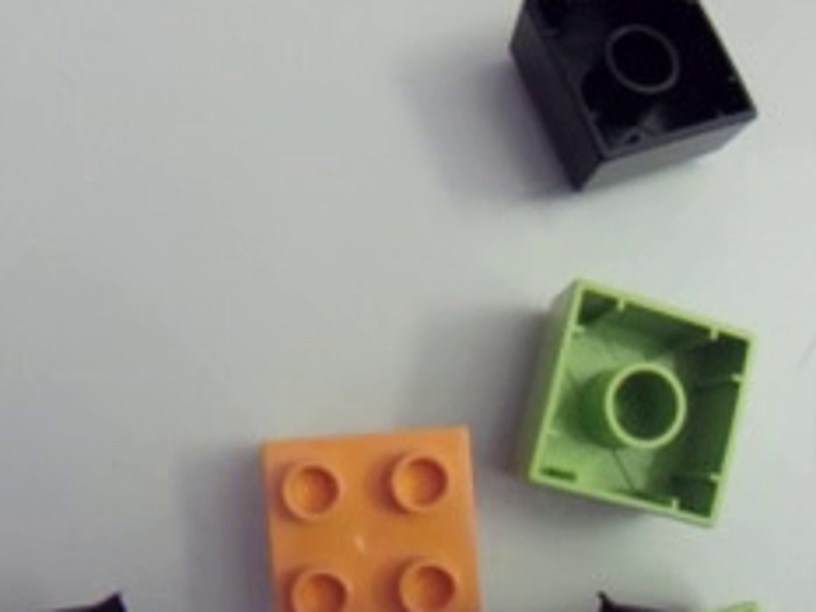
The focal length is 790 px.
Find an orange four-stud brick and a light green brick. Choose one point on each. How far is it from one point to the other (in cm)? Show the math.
Orange four-stud brick: pixel (372, 529), depth ≈ 11.7 cm
Light green brick: pixel (635, 400), depth ≈ 12.2 cm
Gap in the image plane ≈ 4.6 cm
Depth gap = 12.2 − 11.7 = 0.5 cm
Straight-line distance = √(gap in the image plane² + depth gap²) = √(4.6² + 0.5²) = 4.6 cm
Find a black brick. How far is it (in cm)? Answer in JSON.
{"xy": [635, 75], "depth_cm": 12.4}
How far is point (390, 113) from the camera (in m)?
0.139
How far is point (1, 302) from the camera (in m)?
0.140
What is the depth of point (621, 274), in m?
0.137
